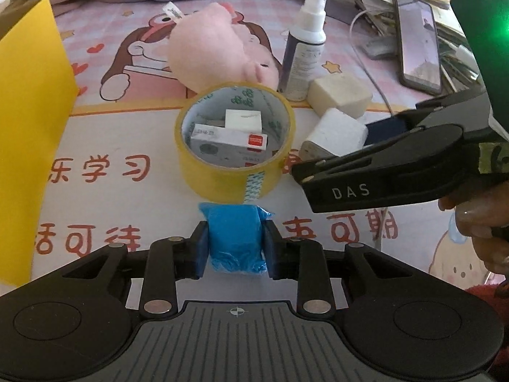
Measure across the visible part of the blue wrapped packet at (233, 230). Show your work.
Actual span ~ 3.6 cm
Endpoints: (231, 272), (235, 204)
Span in pixels = sqrt((235 - 231)**2 + (272 - 204)**2) = 68 px
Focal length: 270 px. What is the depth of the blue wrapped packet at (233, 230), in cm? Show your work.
Distance = focal length * actual span / span in pixels = 270 * 3.6 / 68 = 14.3 cm
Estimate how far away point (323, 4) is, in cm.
18.5
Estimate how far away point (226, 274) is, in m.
0.165
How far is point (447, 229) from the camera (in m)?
0.187
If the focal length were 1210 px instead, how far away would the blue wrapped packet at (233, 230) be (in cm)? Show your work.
Distance = focal length * actual span / span in pixels = 1210 * 3.6 / 68 = 64.1 cm
